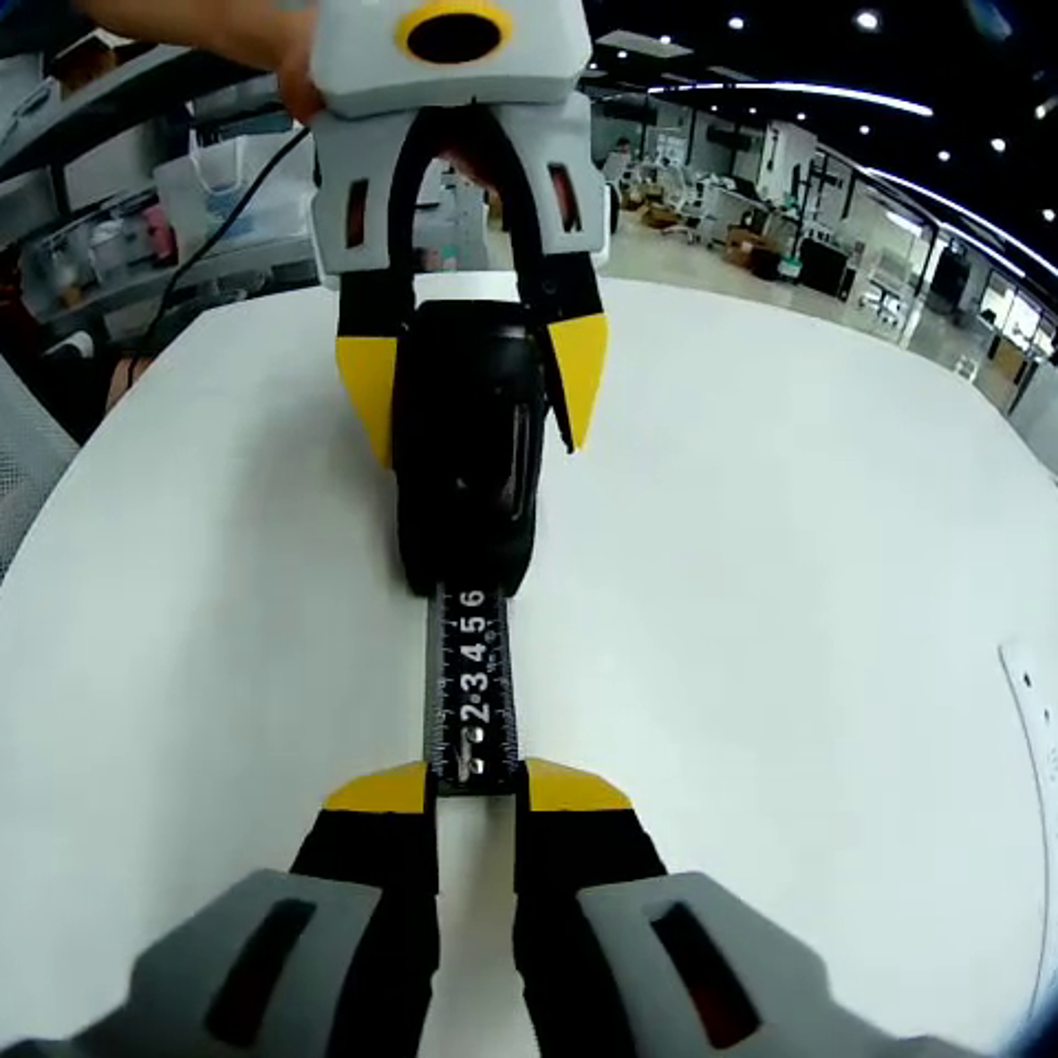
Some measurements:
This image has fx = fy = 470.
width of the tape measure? 0.9 inches
